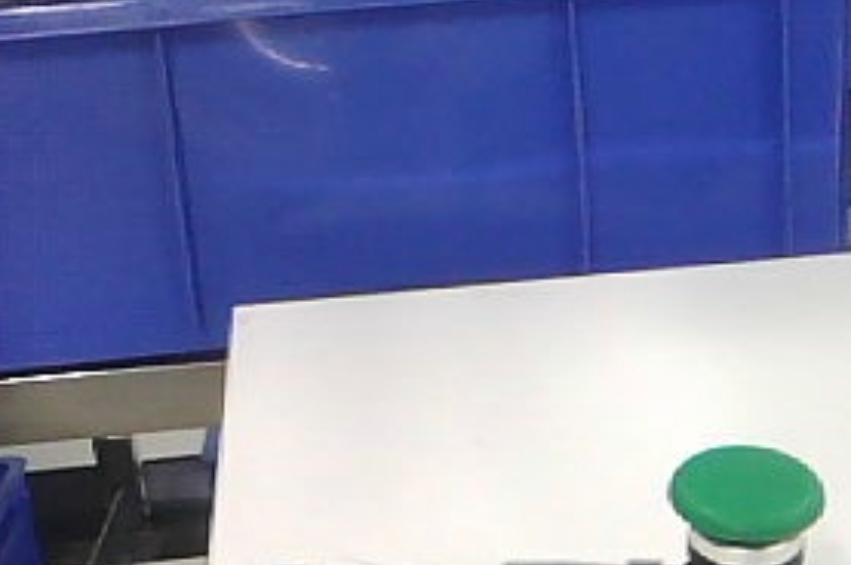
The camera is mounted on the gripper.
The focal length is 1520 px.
2.2 inches wide hole, the green button pass or not
A: No B: Yes
B

